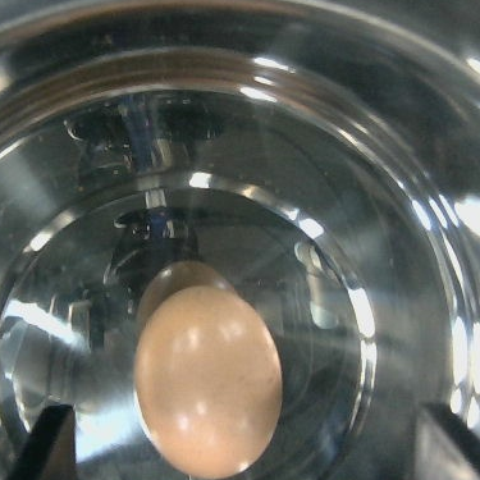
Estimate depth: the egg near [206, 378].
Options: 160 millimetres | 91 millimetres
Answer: 160 millimetres
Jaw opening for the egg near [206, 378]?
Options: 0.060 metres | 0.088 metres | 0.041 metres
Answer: 0.041 metres
